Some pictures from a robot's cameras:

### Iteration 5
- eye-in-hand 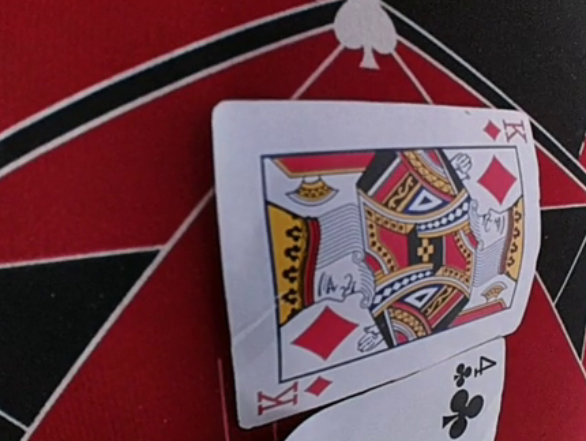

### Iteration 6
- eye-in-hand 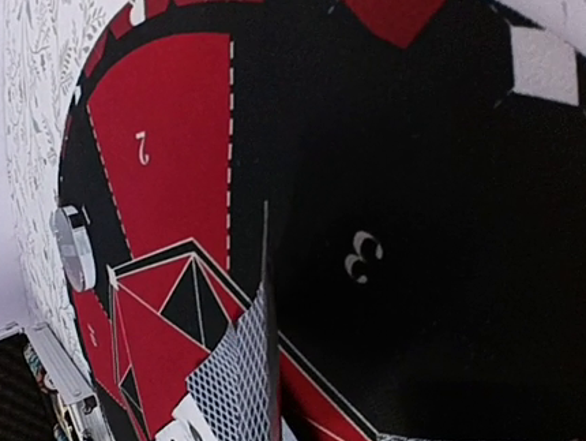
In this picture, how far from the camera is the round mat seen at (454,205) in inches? 3.4
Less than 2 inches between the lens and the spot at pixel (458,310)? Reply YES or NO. NO
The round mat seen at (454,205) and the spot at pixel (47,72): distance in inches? 12.0
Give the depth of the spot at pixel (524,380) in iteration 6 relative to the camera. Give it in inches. 3.2
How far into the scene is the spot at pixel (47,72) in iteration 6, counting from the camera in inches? 11.3
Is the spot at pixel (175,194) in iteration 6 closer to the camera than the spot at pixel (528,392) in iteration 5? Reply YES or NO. NO
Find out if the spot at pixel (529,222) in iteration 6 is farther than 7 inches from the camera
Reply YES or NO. NO
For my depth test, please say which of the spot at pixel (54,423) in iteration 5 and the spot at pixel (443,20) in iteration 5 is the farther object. spot at pixel (443,20) in iteration 5
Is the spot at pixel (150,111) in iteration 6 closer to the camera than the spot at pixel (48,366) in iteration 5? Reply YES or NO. NO
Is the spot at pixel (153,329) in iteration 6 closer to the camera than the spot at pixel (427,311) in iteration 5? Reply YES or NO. NO
